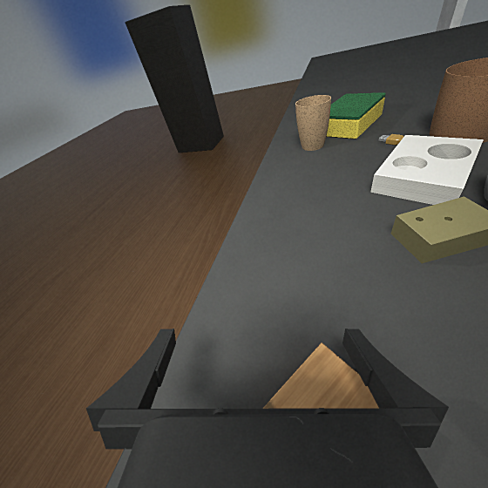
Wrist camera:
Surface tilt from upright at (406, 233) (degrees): 0
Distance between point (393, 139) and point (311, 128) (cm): 11.8
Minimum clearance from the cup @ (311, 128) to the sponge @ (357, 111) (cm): 1.3
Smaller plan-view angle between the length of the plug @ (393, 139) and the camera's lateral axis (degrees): 49
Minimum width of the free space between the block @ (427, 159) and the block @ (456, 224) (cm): 1.2
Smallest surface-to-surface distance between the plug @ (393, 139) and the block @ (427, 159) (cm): 2.1
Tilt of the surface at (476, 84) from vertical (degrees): 1
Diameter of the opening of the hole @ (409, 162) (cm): 3.3
